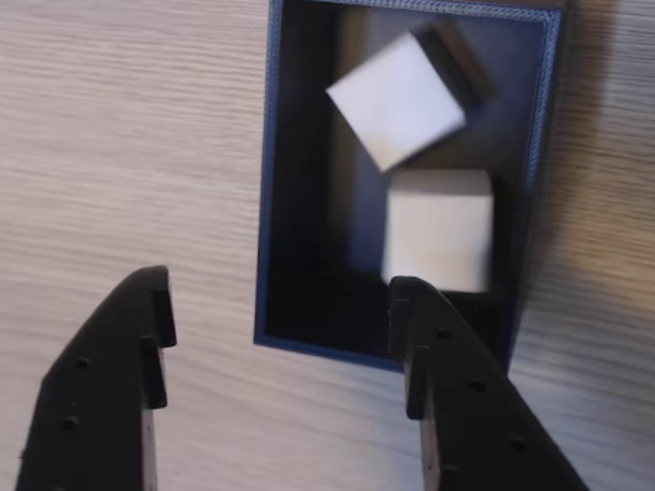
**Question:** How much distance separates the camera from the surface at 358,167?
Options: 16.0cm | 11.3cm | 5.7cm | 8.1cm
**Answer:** 16.0cm

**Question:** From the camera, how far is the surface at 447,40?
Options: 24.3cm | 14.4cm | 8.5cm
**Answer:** 14.4cm

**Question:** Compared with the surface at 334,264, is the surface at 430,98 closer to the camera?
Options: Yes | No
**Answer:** Yes

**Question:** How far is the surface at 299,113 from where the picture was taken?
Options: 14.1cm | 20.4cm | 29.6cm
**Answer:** 14.1cm

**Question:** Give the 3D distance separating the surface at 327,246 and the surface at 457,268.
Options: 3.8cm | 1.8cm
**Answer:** 3.8cm

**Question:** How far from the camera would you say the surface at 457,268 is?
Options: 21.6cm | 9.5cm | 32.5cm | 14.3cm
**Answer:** 14.3cm

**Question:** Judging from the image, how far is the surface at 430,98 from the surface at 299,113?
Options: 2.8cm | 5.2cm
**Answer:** 2.8cm

